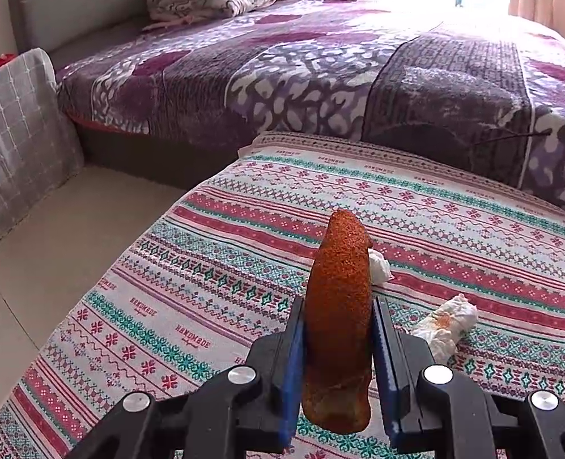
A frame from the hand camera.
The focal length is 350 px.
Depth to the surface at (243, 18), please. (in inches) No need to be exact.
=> Its depth is about 51 in.
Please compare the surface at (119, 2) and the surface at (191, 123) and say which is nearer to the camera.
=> The surface at (191, 123), by the look of it.
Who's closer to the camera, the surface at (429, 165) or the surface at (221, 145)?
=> the surface at (429, 165)
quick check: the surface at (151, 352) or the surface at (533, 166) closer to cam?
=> The surface at (151, 352), it seems.
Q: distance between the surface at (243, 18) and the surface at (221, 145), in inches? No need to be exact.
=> Just about 37 in.
